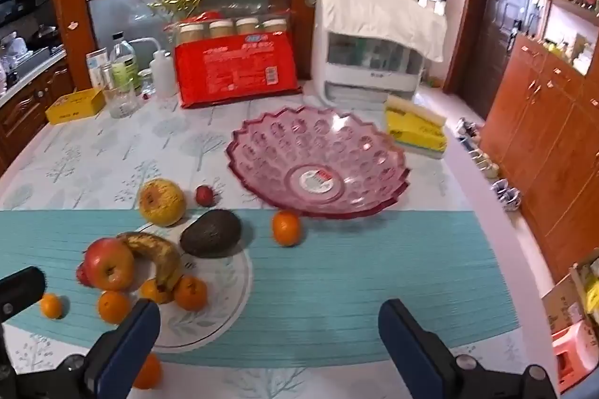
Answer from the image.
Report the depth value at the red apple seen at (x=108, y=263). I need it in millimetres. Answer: 305 millimetres
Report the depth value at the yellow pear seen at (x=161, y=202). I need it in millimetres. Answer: 374 millimetres
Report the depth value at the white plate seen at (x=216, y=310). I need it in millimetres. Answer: 328 millimetres
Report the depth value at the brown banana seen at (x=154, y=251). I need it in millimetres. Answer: 342 millimetres
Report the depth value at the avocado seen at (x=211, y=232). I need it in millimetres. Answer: 348 millimetres
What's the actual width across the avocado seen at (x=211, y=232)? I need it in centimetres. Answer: 7.8 centimetres
